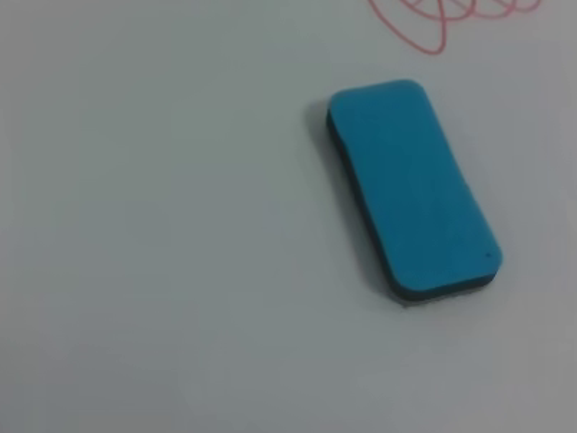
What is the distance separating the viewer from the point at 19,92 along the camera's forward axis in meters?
0.407

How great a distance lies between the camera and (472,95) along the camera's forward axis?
42.7 cm

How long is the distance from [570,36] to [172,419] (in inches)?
11.00

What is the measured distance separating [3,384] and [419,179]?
0.622 ft

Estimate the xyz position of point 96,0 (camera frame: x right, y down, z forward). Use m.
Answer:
(-0.097, -0.110, 0.437)

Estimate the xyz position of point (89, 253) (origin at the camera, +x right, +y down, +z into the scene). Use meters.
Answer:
(-0.084, 0.015, 0.366)

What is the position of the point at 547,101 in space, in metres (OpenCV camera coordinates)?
(0.127, -0.057, 0.429)

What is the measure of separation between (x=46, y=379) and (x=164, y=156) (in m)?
0.113

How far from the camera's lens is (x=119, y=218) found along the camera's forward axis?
376mm

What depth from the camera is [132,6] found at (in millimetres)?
437

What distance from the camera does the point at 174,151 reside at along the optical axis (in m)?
0.397

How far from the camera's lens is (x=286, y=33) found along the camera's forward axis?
1.431 ft

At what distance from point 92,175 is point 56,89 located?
0.173ft

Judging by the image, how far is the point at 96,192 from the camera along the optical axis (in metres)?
0.382

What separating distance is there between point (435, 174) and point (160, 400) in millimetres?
152

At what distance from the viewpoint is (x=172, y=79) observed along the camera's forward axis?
0.417 m

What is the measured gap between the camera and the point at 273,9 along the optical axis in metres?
0.443

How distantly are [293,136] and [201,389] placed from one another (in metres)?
0.129
